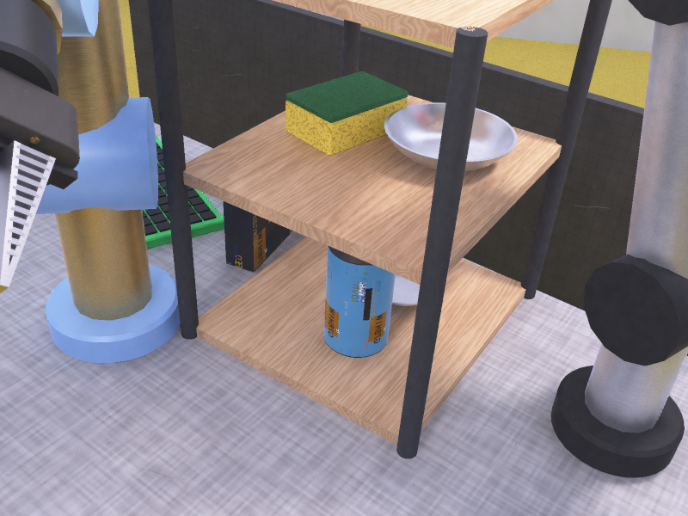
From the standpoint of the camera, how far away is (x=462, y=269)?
861 mm

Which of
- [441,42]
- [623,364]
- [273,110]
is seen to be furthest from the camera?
[273,110]

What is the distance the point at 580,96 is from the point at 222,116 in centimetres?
86.6

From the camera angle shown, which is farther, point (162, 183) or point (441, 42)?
point (162, 183)

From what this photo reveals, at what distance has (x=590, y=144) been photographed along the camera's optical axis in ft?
3.248

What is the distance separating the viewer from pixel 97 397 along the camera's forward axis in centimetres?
68.5

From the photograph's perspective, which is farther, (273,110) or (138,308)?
(273,110)

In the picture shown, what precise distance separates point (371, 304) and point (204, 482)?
0.709 ft

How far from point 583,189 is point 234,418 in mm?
612

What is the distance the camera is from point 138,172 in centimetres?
62.3

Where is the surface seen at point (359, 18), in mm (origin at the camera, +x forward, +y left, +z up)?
(473, -10, 155)

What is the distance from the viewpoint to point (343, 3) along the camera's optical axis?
0.475m

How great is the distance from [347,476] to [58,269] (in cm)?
43.1

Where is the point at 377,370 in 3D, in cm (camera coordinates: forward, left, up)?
(71.6, -3.3, -11.0)

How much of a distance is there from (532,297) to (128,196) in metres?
0.464

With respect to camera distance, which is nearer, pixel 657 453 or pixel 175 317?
pixel 657 453

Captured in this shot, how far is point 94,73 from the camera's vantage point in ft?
1.950

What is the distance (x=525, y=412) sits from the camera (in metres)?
0.698

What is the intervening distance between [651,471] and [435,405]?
194mm

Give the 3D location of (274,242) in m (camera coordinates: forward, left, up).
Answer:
(0.887, 0.084, 0.018)

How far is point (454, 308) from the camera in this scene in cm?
80.1

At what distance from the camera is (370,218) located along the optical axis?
60.1 centimetres

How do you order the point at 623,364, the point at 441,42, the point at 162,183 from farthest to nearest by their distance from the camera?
the point at 162,183 → the point at 623,364 → the point at 441,42
